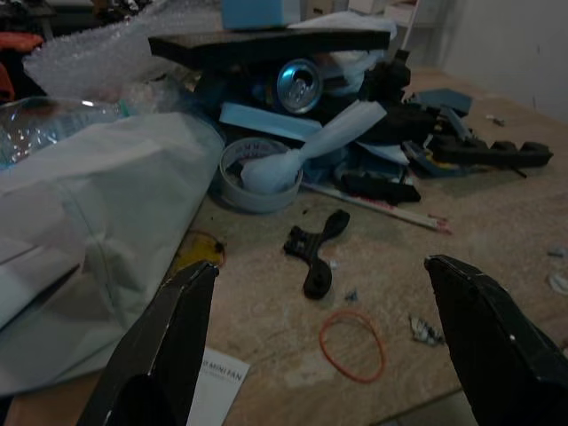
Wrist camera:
Tell me the distance from the viewpoint to the black bracket @ <315, 253>. Roughly is fine.
Answer:
That's 33 centimetres.
Which one is closer to the lens, point <461, 344> or point <120, 308>, in this image?
Answer:
Point <461, 344> is nearer the lens.
Give me the depth of point <279, 321>. Roughly is fine.
Answer:
About 27 centimetres.
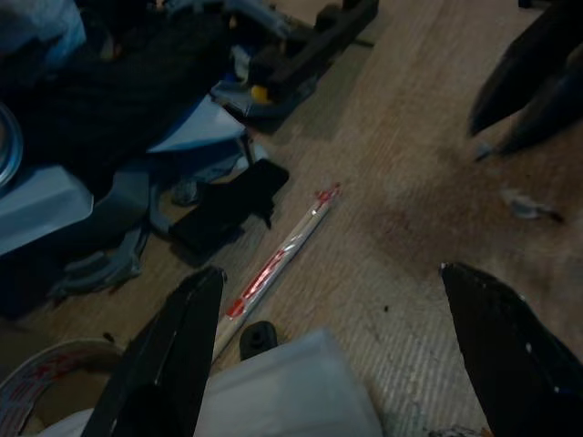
Tell me the distance from the viewpoint to point <376, 119>. Roughly is fine.
Answer:
That's 30 centimetres.
Which one is closer to the lens, point <11, 214> or point <178, 236>, in this image?
Answer:
Point <11, 214> is nearer the lens.
Give me the depth of the stick @ <278, 259>. Roughly is fine.
Answer:
About 23 centimetres.
